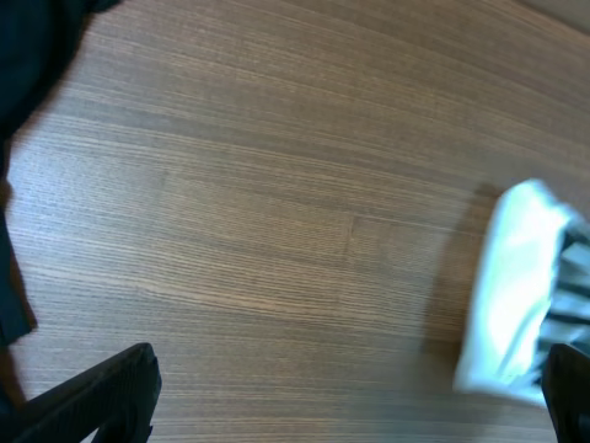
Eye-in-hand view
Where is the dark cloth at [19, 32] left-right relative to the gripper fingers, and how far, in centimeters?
Left 23.5 centimeters
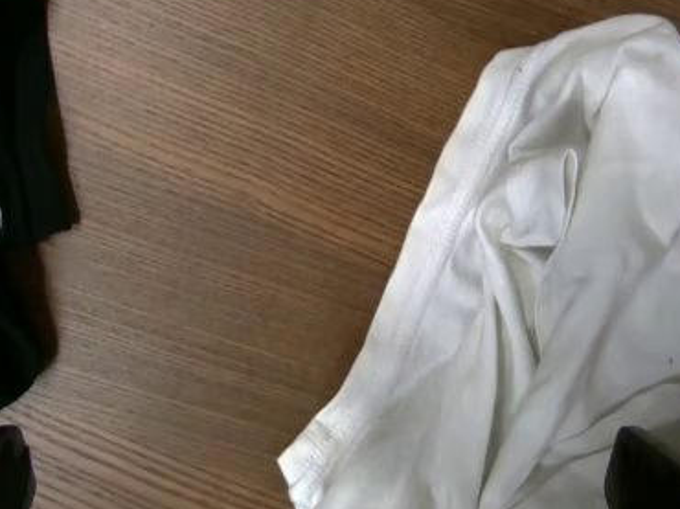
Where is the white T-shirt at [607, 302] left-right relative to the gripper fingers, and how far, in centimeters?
Right 10.5 centimeters
